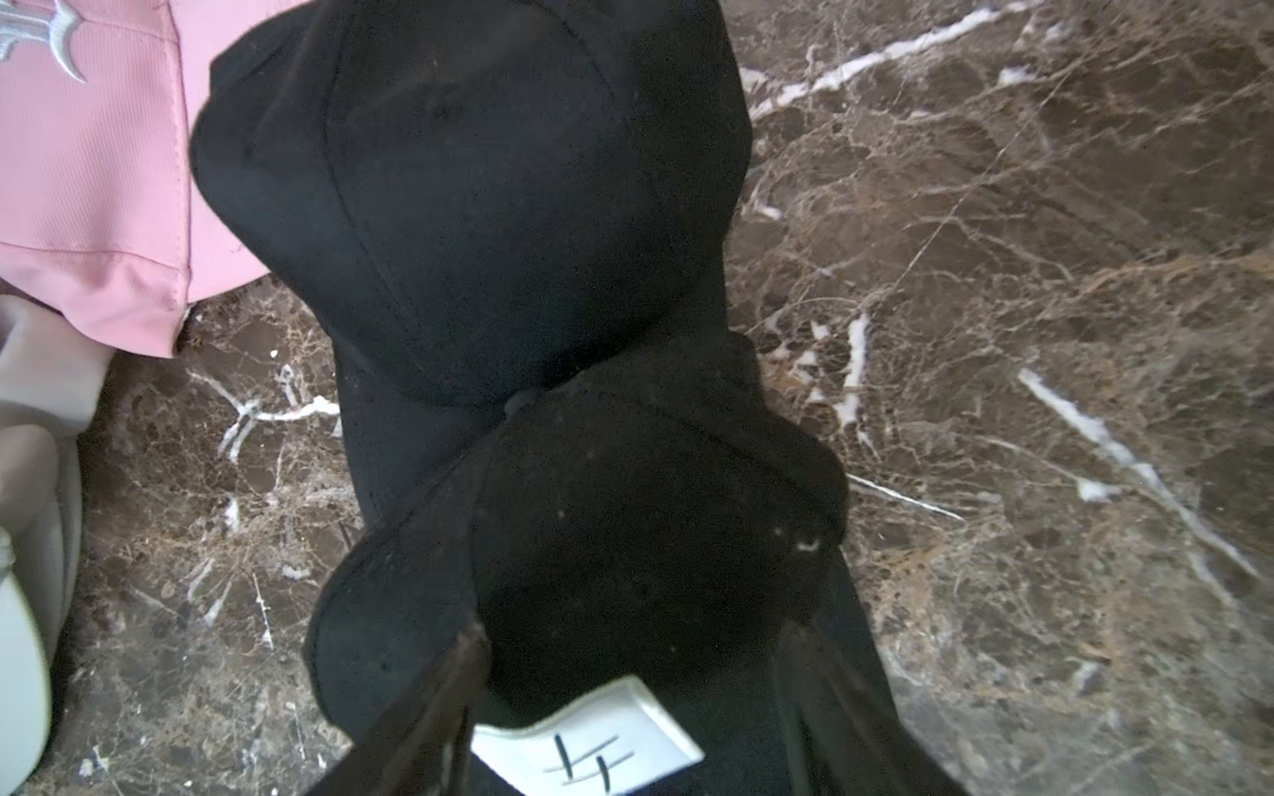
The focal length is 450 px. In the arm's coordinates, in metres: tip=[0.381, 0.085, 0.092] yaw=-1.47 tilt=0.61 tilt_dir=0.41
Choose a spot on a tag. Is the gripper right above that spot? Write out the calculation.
Tag: pixel (586, 745)
Going straight down, the gripper lands at: (680, 560)
Offset right in the image ≈ -0.012 m
Offset up in the image ≈ -0.022 m
Image right, in the arm's axes = (cos(yaw), sin(yaw)) = (cos(-1.47), sin(-1.47)) = (0.101, -0.995)
Image up, in the arm's axes = (-sin(yaw), cos(yaw)) = (0.995, 0.101)
Move = offset right × image right + offset up × image up = -0.012 × (0.101, -0.995) + (-0.022) × (0.995, 0.101) = (-0.023, 0.010) m
Target = tip + move = (0.381, 0.085) + (-0.023, 0.010) = (0.358, 0.095) m
Distance to move = √((-0.023)² + 0.010²) = 0.025 m
Lined up (within 0.02 m)? 0.025 ≥ 0.02, so no
